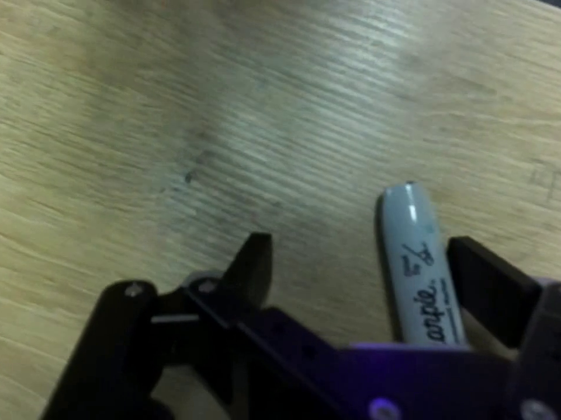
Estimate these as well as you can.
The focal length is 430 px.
If I'm looking through this camera, how far away is the marker located at (418, 268) in millimetres? 151 mm
What's the length of the vector from the marker located at (418, 268) to pixel (516, 390) in millimetres? 77 mm
Range to pixel (450, 93) in millimetres? 175 mm
What's the spatial distance between pixel (506, 98) and pixel (197, 112) in millimetres? 124 mm
Depth to pixel (506, 98), please. Report lengths in millimetres. 175 mm
What's the z-distance of pixel (197, 112) from the camera in millimetres? 170 mm
